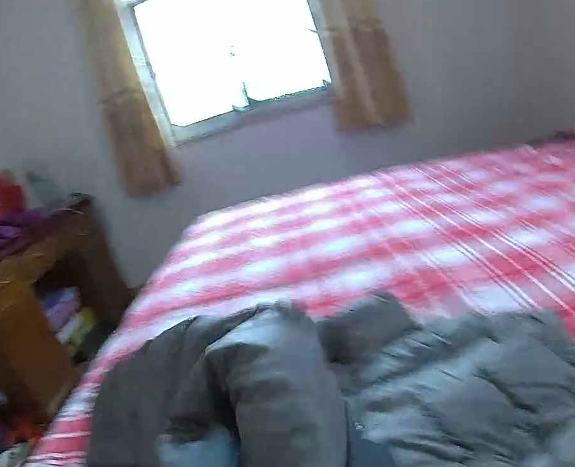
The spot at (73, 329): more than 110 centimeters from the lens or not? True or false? true
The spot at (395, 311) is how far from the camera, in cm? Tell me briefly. The spot at (395, 311) sits about 48 centimeters away.
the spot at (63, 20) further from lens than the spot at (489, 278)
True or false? true
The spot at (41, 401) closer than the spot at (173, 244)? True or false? true
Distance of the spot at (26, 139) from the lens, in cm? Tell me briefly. Maybe 210 centimeters.
